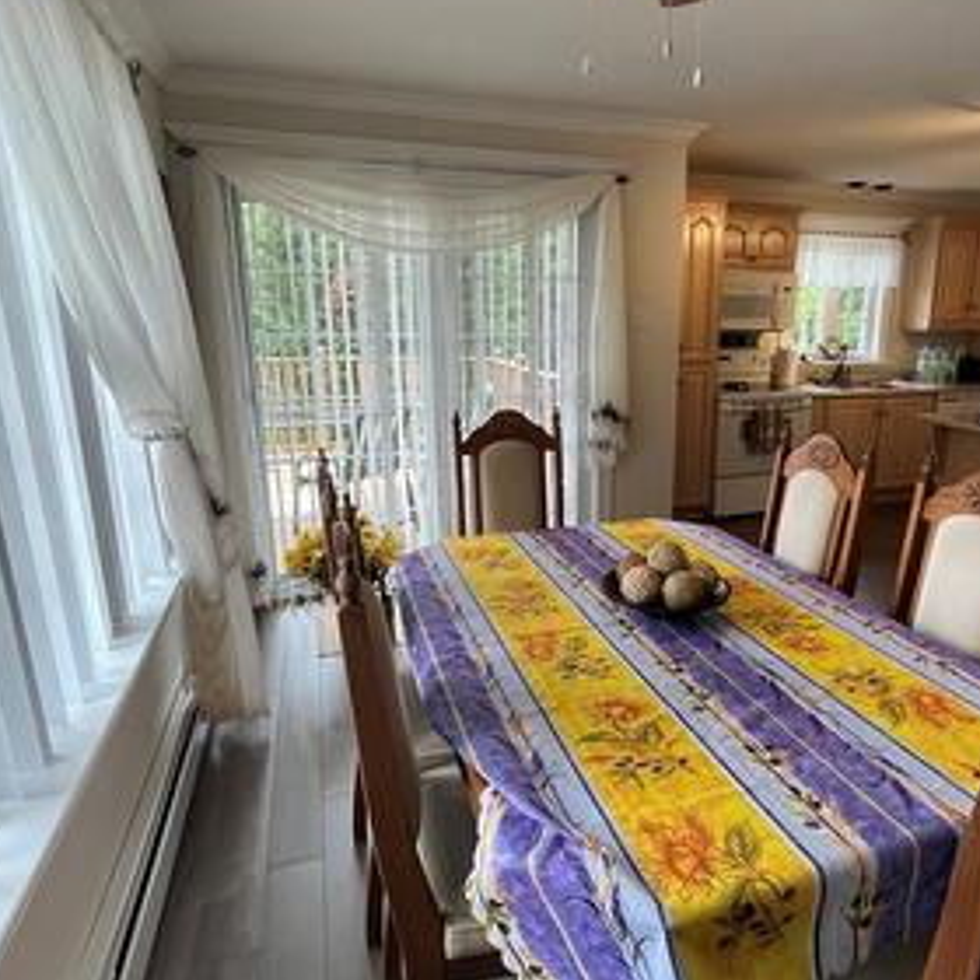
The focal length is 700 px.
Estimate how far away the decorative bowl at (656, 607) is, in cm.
168.4
